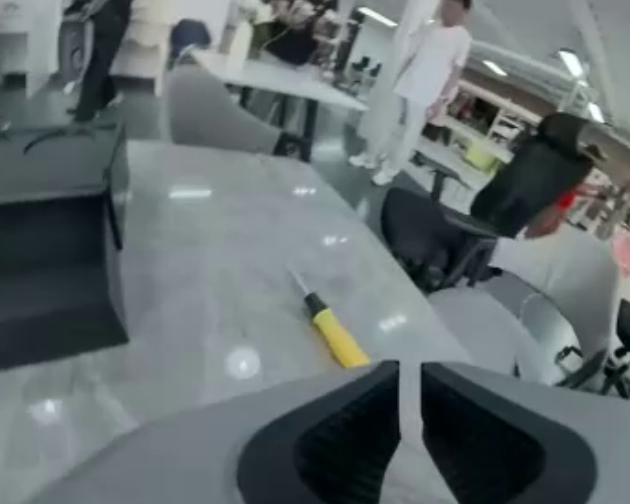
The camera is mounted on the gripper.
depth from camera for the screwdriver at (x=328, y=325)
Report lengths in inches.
10.0 in
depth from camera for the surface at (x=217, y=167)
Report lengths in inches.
17.4 in
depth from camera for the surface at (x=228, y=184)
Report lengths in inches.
16.4 in
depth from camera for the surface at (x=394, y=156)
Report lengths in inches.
87.9 in
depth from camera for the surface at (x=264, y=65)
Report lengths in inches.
50.8 in
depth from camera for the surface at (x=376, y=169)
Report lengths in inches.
101.9 in
